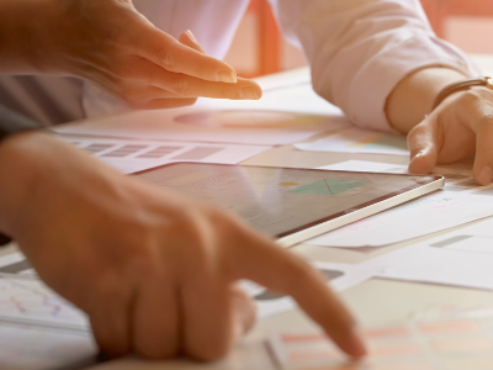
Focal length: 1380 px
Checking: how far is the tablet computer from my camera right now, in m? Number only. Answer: 0.868
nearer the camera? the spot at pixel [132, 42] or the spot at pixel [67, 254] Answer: spot at pixel [67, 254]
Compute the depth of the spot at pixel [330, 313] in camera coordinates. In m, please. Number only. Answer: 0.573
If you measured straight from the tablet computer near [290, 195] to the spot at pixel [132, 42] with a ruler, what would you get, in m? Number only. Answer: 0.187
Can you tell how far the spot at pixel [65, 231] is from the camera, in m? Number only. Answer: 0.590
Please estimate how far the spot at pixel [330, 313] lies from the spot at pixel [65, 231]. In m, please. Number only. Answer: 0.119
